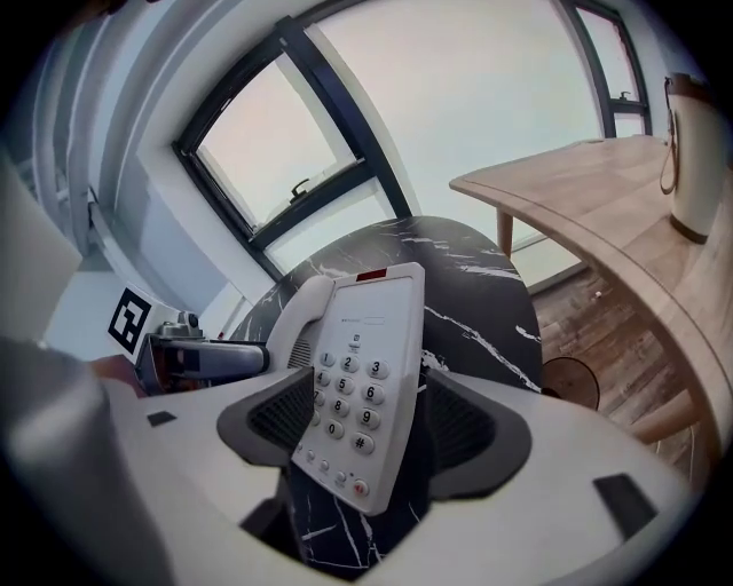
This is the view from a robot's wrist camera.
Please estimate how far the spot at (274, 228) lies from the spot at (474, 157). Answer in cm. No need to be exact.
115 cm
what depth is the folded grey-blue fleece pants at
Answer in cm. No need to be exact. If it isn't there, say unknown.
unknown
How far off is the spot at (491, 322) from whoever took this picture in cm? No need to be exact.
15 cm
